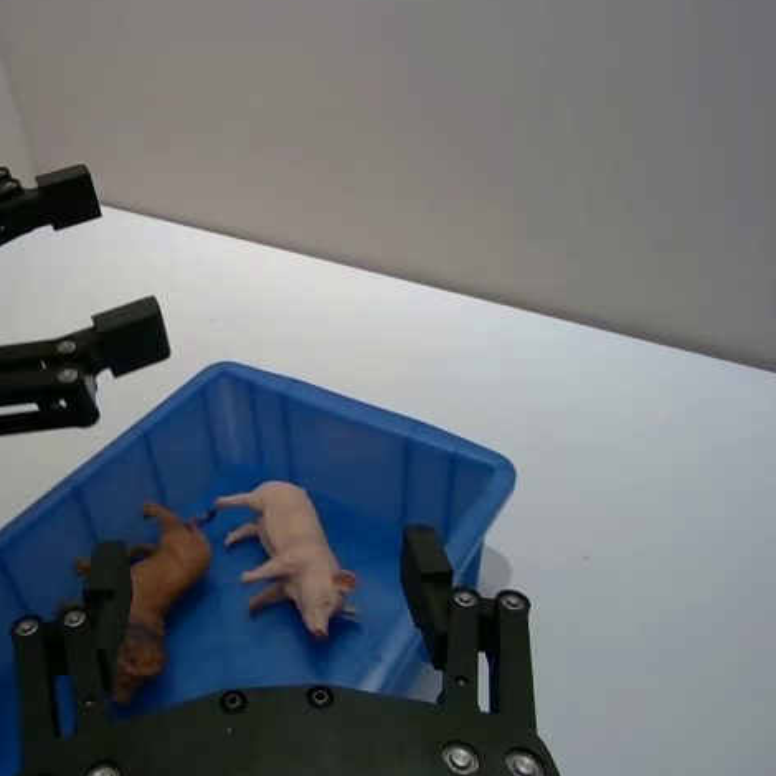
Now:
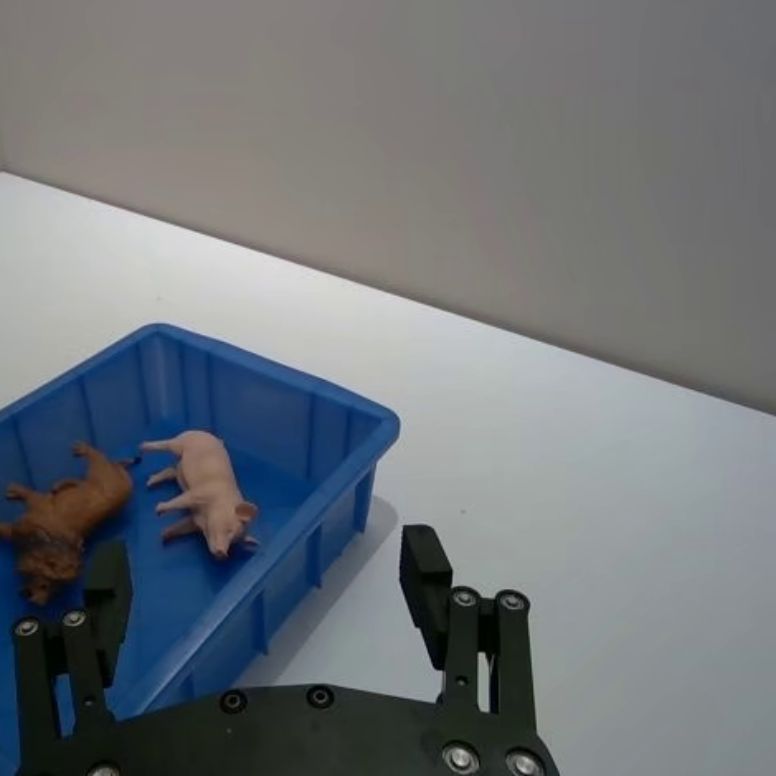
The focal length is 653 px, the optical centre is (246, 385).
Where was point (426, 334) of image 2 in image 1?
[515, 341]
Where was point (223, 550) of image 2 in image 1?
[323, 628]
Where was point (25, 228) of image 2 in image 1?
[69, 252]
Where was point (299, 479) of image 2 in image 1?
[395, 528]
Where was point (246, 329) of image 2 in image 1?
[314, 349]
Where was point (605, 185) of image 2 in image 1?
[725, 160]
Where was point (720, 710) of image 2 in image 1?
out of view
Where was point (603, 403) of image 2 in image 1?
[735, 412]
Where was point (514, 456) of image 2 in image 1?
[639, 485]
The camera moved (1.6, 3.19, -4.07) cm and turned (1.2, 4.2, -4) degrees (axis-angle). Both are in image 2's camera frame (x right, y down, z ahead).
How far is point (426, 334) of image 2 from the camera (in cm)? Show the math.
In image 1: (515, 341)
Lens distortion: small
Without the rotation = (515, 341) rotated by (-1.2, -4.2, 4) degrees = (462, 372)
Disparity in y = 372 − 334 = 38 px
Pixels from centre = 372 − 385 = -13 px
Depth = (focal length × move down − pixels from centre × move ahead) / disparity = (653 × 3.19 − (-13) × (-4.07)) / 38 = (2083.07 − 52.91) / 38 = 2030.16 / 38 = 53.4 cm
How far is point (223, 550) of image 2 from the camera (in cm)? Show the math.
In image 1: (323, 628)
Lens distortion: small
Without the rotation = (323, 628) rotated by (-1.2, -4.2, 4) degrees = (258, 646)
Disparity in y = 646 − 550 = 96 px
Pixels from centre = 646 − 385 = 261 px
Depth = (focal length × move down − pixels from centre × move ahead) / disparity = (653 × 3.19 − 261 × (-4.07)) / 96 = (2083.07 − (-1062.27)) / 96 = 3145.34 / 96 = 32.8 cm
